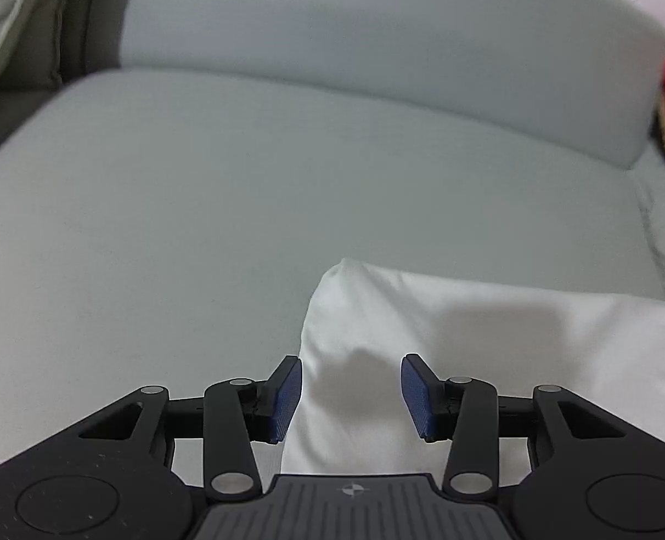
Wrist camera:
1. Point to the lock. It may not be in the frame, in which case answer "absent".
absent
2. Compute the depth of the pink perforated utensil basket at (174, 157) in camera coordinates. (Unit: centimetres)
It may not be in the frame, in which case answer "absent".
absent
3. Locate the sofa seat with one point. It may not be in the frame, in which case answer "absent".
(187, 221)
4. How far does the camera sit from the white cloth at (543, 352)? (Unit: centimetres)
It may not be in the frame, in which case answer "absent".
28.4 centimetres.
